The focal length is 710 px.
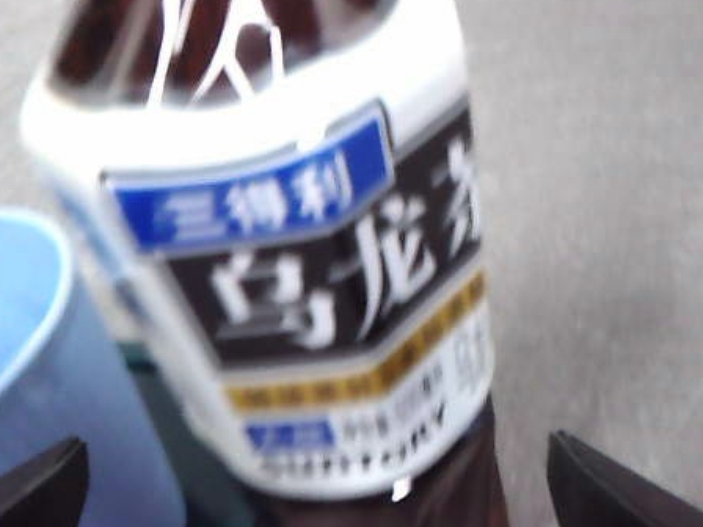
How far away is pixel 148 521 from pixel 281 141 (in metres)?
0.159

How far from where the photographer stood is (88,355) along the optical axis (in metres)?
0.170

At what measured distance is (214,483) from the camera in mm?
237

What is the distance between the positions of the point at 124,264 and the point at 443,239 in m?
0.043

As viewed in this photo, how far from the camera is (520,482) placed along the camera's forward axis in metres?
0.220

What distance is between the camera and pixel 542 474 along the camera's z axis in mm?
221

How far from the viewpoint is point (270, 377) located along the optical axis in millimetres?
99

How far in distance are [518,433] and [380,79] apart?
17.6 centimetres

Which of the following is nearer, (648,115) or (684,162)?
(684,162)

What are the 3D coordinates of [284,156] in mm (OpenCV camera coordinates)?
(-7, -12, 78)

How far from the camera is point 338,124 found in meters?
0.079

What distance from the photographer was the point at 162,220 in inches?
3.21

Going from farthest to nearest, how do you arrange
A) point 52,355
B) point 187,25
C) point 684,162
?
point 684,162, point 52,355, point 187,25

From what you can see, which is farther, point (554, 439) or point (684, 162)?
point (684, 162)

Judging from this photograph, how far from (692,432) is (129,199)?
0.200m

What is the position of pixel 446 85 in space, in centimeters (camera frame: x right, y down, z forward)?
(1.2, -2.2, 9.0)

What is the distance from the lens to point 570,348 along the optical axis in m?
0.252

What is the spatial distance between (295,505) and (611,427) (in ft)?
0.453

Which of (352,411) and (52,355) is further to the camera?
(52,355)

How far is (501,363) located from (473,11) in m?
0.269

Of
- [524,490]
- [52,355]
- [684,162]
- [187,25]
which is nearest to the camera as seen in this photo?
[187,25]

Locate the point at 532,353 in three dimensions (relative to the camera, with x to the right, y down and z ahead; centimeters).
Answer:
(6.4, 3.2, 25.4)

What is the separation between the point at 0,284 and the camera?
188 mm
